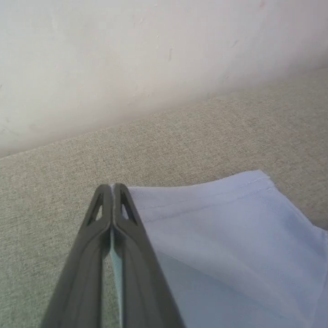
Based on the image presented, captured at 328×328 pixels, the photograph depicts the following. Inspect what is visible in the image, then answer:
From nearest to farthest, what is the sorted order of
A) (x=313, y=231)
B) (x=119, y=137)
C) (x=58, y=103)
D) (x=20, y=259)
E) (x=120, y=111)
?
(x=20, y=259) < (x=313, y=231) < (x=119, y=137) < (x=58, y=103) < (x=120, y=111)

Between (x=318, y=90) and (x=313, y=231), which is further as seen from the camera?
(x=318, y=90)

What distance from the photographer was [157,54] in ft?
0.938

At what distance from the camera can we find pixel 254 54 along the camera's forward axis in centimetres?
35.6

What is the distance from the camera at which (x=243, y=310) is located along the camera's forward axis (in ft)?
0.495

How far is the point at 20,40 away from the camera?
7.86 inches

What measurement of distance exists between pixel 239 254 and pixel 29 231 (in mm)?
158

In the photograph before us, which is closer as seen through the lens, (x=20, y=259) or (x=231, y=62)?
(x=20, y=259)

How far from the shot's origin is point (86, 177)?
0.639 feet

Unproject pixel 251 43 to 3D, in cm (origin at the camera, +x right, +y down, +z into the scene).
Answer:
(12.2, -17.0, 33.5)

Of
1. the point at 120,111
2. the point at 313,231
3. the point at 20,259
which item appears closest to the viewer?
the point at 20,259

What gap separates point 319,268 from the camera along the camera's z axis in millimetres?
176

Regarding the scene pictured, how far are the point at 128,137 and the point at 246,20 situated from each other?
0.719ft

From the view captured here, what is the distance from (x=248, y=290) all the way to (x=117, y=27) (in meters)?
0.265

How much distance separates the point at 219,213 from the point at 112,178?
0.093 metres

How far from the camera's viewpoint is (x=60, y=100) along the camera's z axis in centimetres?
28.2

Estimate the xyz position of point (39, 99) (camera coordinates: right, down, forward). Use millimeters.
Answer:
(-162, -85, 267)

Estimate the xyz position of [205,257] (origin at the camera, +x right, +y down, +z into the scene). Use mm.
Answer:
(27, 65, 166)

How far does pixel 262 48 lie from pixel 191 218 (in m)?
0.298

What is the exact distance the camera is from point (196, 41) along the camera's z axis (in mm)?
293

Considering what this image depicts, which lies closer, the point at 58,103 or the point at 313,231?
the point at 313,231

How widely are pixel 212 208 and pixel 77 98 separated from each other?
224mm

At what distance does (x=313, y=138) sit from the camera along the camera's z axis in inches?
9.72
